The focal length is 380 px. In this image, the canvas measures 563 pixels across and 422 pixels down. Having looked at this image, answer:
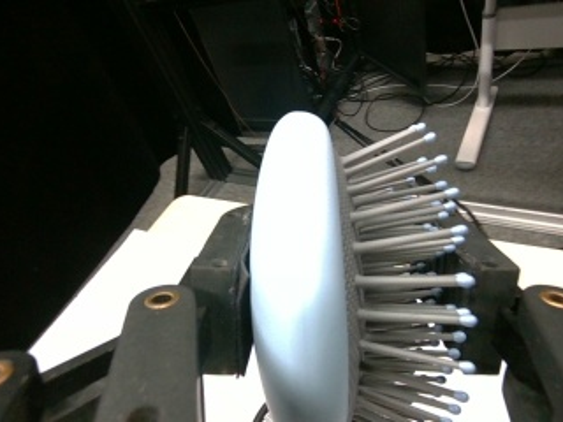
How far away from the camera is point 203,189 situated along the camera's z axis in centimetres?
173.2

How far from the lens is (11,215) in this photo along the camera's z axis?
3.531 feet

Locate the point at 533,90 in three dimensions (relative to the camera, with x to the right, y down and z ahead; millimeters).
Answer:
(1043, -498, 1506)

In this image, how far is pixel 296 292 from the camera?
0.218ft

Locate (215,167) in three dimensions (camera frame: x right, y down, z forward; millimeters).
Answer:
(-279, -184, 1659)

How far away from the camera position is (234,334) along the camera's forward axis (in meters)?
0.075

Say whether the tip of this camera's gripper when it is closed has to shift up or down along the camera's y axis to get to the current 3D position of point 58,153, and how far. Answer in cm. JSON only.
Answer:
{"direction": "up", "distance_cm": 17.8}

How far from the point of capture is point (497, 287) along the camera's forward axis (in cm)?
7.3

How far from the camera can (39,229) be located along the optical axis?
45.45 inches

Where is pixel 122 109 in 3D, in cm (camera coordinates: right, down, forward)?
(-56.9, -36.4, 140.8)

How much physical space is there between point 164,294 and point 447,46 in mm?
2005

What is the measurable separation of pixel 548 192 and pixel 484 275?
136.2 cm

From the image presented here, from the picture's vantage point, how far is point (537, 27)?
4.041 ft

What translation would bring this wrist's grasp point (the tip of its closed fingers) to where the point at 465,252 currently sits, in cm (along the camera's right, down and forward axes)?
(2.4, 0.3, -3.2)

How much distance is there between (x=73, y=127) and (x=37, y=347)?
0.919m

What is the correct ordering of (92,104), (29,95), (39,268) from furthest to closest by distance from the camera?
(92,104), (39,268), (29,95)

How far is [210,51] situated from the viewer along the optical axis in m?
1.518

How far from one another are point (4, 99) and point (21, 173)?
195 millimetres

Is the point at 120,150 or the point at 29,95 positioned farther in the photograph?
the point at 120,150

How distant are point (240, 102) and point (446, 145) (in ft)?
2.850

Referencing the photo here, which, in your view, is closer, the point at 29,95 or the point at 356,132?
the point at 29,95

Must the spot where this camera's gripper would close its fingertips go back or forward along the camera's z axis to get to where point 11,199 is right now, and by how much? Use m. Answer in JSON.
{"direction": "forward", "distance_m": 0.960}

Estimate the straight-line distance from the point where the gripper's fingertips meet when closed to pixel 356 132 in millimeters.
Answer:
1591

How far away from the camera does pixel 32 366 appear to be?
59mm

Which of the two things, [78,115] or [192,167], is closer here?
[78,115]

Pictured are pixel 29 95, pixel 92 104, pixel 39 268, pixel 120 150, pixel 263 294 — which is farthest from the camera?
pixel 120 150

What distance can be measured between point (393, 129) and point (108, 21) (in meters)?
1.115
